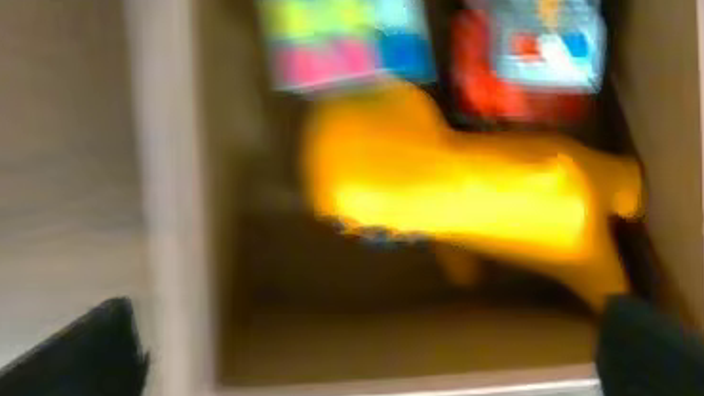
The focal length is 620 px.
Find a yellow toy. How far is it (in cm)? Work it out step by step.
Position in the image: (512, 197)
Edges: (304, 139), (614, 245)
Size in pixels = √((614 - 304)² + (245 - 139)²) = 328 px
Real size ≈ 13.0 cm
Distance = focal length × real size / size in pixels = 620 × 13.0 / 328 = 24.6 cm
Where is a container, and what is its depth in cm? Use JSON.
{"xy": [312, 324], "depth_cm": 27.7}
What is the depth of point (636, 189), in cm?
25.0
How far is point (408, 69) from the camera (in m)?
0.240
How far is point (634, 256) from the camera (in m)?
0.264
